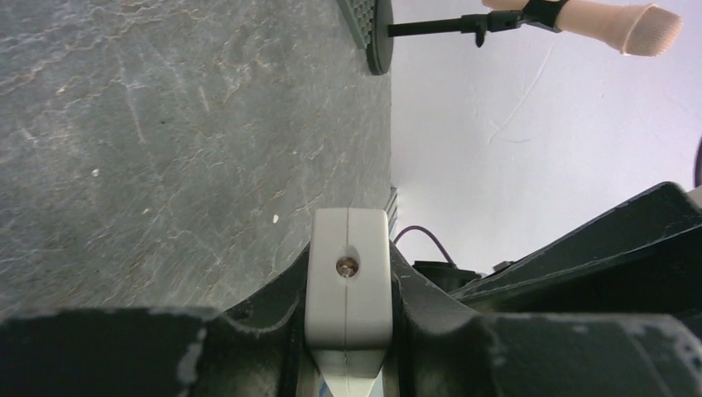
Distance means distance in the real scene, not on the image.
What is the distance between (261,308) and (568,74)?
0.710 metres

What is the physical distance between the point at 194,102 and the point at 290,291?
0.387 feet

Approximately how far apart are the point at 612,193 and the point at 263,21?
0.714 m

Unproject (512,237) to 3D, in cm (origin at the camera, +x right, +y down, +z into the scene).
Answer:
(33.0, 8.3, 75.5)

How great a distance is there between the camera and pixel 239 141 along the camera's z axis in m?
0.202

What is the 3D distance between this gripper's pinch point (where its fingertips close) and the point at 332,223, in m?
0.063

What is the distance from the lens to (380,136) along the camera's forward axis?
584 mm

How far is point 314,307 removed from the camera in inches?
3.16

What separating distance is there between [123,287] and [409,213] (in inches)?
27.08

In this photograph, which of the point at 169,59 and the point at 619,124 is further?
the point at 619,124

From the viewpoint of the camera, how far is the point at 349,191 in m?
0.429

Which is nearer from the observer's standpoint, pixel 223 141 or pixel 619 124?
pixel 223 141

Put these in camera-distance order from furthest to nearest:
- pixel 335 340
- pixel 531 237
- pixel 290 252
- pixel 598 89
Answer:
pixel 531 237 > pixel 598 89 > pixel 290 252 > pixel 335 340

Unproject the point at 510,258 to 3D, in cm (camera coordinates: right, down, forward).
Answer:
(33.4, 13.0, 77.3)

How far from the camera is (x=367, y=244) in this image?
85 millimetres

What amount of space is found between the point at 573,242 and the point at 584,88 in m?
0.602

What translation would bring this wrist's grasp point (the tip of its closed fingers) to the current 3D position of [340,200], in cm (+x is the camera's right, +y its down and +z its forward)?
(-1.5, -1.8, 24.7)

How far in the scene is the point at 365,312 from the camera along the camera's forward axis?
0.249 feet

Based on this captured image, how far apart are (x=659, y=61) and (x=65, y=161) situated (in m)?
0.780

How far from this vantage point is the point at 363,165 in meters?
0.488

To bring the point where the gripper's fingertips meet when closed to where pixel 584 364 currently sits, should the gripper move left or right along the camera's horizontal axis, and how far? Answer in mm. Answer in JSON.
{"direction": "right", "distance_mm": 23}

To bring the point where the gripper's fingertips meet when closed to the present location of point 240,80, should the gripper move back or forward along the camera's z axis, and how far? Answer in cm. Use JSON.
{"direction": "forward", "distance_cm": 5.0}

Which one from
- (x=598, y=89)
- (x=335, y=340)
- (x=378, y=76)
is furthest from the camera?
(x=598, y=89)

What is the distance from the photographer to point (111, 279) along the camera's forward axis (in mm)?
130

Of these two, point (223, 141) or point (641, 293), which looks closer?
point (641, 293)

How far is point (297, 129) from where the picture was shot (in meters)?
0.277

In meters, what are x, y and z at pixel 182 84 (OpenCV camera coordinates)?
(-0.077, -0.050, 0.157)
